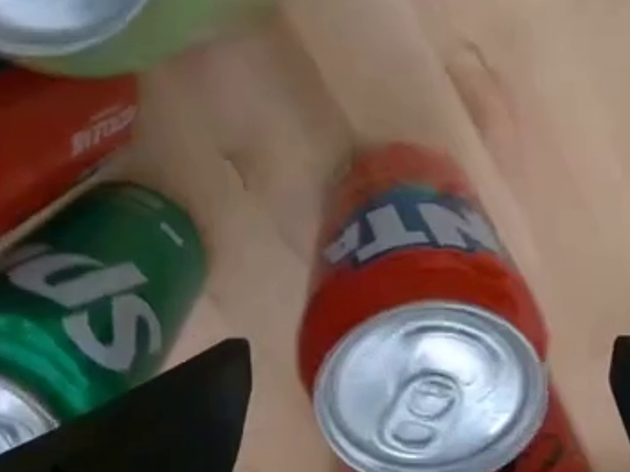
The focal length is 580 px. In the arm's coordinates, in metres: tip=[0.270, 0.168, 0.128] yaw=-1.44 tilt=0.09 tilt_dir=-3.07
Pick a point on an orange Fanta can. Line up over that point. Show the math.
Orange Fanta can: at (429, 363)
Where the gripper would land: (434, 324)
Error right in the image ≈ 0.000 m
Error up in the image ≈ -0.009 m
Image right, in the arm's axes = (cos(yaw), sin(yaw)) = (cos(-1.44), sin(-1.44)) = (0.130, -0.991)
Image up, in the arm's axes = (-sin(yaw), cos(yaw)) = (0.991, 0.130)
Move = error right · image right + error up · image up = 0.000 · (0.130, -0.991) + (-0.009) · (0.991, 0.130) = (-0.009, -0.001) m
Target = tip + move = (0.270, 0.168) + (-0.009, -0.001) = (0.261, 0.167) m
Distance to move = √((-0.009)² + (-0.001)²) = 0.009 m
Lined up before moving (within 0.02 m)? 0.009 < 0.02, so yes
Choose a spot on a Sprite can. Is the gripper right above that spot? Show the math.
Sprite can: at (9, 335)
Where the gripper would land: (434, 324)
Error right in the image ≈ -0.096 m
Error up in the image ≈ -0.011 m
Image right, in the arm's axes = (cos(yaw), sin(yaw)) = (cos(-1.44), sin(-1.44)) = (0.130, -0.991)
Image up, in the arm's axes = (-sin(yaw), cos(yaw)) = (0.991, 0.130)
Move = error right · image right + error up · image up = -0.096 · (0.130, -0.991) + (-0.011) · (0.991, 0.130) = (-0.023, 0.094) m
Target = tip + move = (0.270, 0.168) + (-0.023, 0.094) = (0.247, 0.262) m
Distance to move = √((-0.023)² + 0.094²) = 0.097 m
Lined up (within 0.02 m)? 0.097 ≥ 0.02, so no
